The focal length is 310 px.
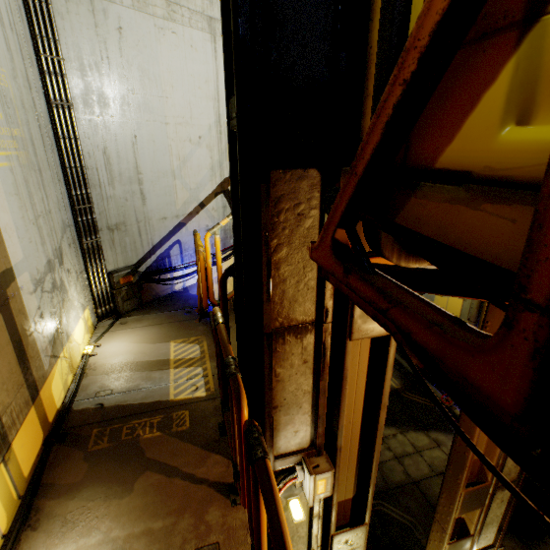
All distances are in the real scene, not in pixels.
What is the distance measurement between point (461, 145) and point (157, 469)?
3429mm

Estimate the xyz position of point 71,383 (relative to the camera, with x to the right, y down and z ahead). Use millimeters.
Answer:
(-2676, 1409, 4060)

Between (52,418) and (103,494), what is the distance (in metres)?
1.24

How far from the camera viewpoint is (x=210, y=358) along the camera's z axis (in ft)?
14.8

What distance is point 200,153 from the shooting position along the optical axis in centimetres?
635

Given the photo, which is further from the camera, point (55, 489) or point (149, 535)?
point (55, 489)

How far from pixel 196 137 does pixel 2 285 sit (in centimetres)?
456

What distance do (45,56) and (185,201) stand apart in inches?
118

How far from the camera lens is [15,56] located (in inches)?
133

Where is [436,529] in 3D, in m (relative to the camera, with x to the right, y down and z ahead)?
(2.22, 3.51, 4.57)

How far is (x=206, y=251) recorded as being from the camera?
471cm

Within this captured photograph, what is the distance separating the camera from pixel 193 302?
614 cm

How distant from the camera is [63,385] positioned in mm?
3816

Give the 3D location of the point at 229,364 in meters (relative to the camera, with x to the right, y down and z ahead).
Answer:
(-0.33, 0.64, 2.28)

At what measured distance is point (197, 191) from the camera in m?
6.51

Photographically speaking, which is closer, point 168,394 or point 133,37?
point 168,394

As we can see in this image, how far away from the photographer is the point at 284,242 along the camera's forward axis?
7.32 ft

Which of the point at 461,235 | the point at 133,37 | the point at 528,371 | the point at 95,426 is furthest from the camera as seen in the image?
the point at 133,37

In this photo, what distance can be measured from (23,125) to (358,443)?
511 cm

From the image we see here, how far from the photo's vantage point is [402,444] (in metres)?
10.3

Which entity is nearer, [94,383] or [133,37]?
[94,383]

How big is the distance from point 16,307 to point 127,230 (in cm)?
281

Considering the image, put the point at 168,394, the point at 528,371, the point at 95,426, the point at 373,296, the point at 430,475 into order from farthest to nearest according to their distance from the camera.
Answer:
the point at 430,475
the point at 168,394
the point at 95,426
the point at 373,296
the point at 528,371
